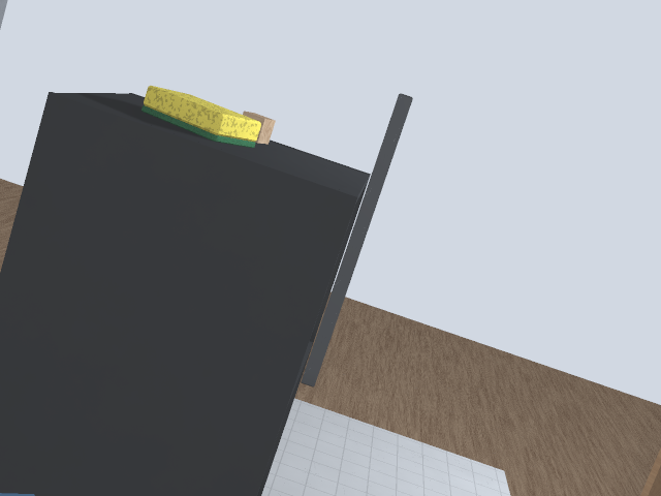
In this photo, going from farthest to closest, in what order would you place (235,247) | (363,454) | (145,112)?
(363,454) → (145,112) → (235,247)

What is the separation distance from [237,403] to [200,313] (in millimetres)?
88

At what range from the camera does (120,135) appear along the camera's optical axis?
2.633ft

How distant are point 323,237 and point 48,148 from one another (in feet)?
0.83

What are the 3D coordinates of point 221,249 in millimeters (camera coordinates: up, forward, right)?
(-1, 811, -95)

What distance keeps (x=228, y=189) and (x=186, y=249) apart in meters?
0.07

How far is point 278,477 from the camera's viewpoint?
118.2cm

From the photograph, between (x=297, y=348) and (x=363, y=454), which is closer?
(x=297, y=348)

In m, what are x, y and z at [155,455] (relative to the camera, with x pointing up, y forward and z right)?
(-0.189, 0.848, -0.160)

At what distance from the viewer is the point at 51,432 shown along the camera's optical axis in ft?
2.80

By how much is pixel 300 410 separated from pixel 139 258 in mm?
669

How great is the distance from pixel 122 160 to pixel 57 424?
0.25m

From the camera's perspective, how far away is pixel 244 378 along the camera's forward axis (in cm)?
82.8

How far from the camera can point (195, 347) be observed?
2.715 ft

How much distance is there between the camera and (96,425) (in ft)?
2.78

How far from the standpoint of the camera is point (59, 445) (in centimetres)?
85.5

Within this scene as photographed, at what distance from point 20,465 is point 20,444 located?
0.066 ft

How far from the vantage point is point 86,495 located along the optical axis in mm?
860

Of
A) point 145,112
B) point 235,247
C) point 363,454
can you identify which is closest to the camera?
point 235,247

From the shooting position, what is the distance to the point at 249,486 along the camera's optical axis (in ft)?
2.77

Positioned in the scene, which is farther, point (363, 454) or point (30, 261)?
point (363, 454)

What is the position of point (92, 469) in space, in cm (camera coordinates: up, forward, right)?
(-20.4, 85.6, -22.0)

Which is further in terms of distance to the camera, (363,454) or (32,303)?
(363,454)
